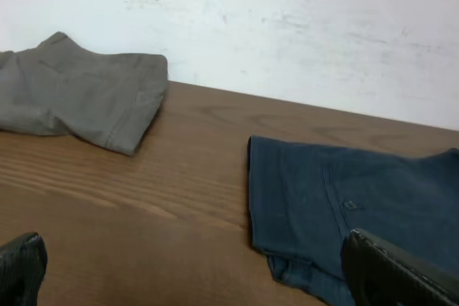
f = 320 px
In an upside-down mirrored copy of this picture, flipped only top to bottom, which half holds the part of the navy garment seen at (x=326, y=189): right or left?

right

From the point of view of a person staring straight into this camera, is the pale grey cloth seen at (x=53, y=89) toward their right or left?

right

